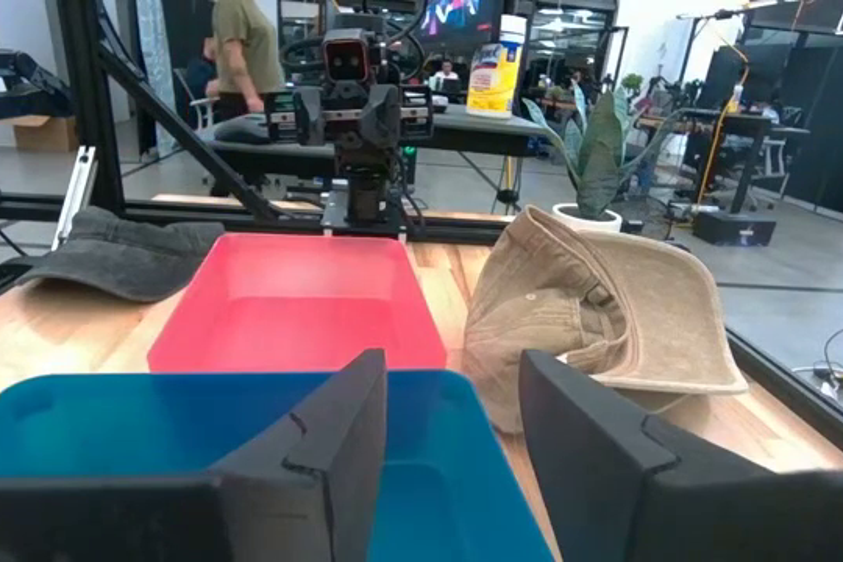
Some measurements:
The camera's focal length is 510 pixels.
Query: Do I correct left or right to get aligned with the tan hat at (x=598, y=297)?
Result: right
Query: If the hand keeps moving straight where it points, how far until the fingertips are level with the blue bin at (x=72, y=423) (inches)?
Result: about 5.8 in
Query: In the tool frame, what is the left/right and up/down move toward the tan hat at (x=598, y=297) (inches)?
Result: right: 6.0 in / down: 4.3 in
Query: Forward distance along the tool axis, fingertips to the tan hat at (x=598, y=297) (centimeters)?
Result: about 31.2 cm
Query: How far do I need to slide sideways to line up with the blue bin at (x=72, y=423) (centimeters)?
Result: left: 20.6 cm
